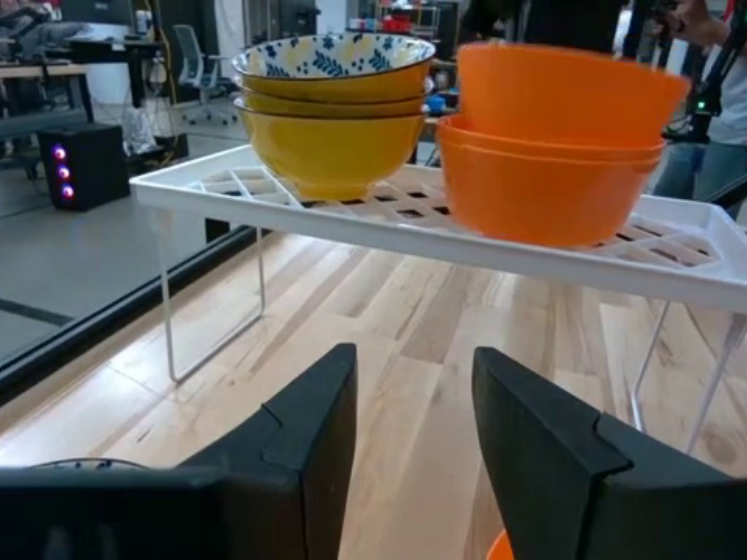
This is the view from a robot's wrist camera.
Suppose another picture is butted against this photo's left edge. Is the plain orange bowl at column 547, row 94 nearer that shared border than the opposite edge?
no
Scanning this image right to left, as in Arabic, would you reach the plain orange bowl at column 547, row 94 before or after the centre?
before
